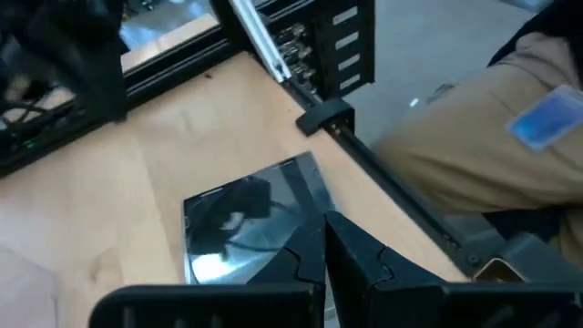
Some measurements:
**Which of the surface at (190,252) and the surface at (314,78) is the camera farther from?**
surface at (314,78)

**Give me the range from the camera to the surface at (332,242). I need it in cm. A rough figure will do.**
9

**Please give distance of the surface at (250,165) from the surface at (287,162). I need it in cm. A rough figure will do.**
5

**The surface at (251,271): more than 40 centimeters from the lens or not? Reply YES or NO.**
NO

**Estimate the distance from the camera to the surface at (287,162). I need it in cm. A rough figure will do.**
26

**Depth of the surface at (6,202) from the viewer? I need it in cm. A rough figure will do.**
35

**i need the depth for the surface at (250,165)
I need it in cm. A rough figure will do.**
30

